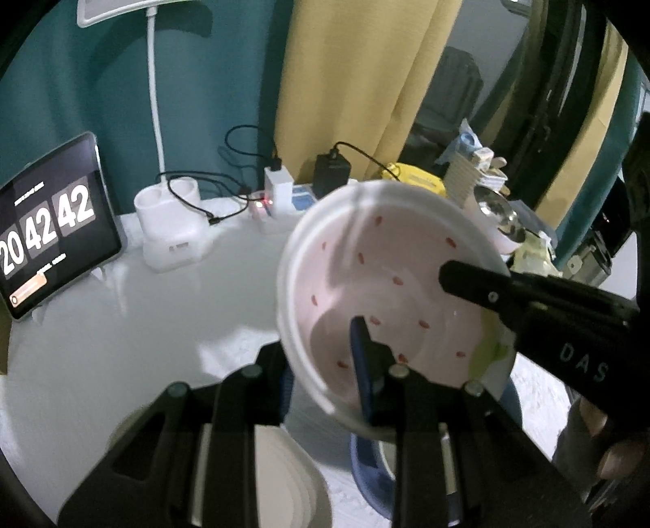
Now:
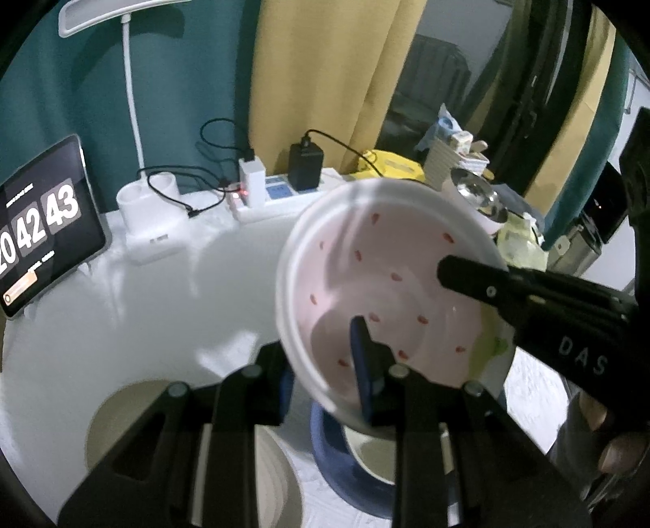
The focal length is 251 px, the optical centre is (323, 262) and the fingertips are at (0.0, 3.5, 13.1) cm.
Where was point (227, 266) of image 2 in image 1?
[250, 278]
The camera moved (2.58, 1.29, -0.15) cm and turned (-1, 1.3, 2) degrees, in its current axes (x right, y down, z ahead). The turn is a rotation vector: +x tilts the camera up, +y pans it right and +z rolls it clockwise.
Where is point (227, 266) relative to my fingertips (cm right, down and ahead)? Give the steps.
In image 1: (250, 278)
Lens distortion: too large to triangulate
Depth: about 29.5 cm
Right of the camera: about -11.9 cm
Down from the camera: about 0.5 cm
Offset = (right, down, depth) - fingertips = (-11.9, 0.5, 29.5) - (0.0, 3.5, 13.1) = (-11.9, -3.0, 16.4) cm
Between the fingers? no
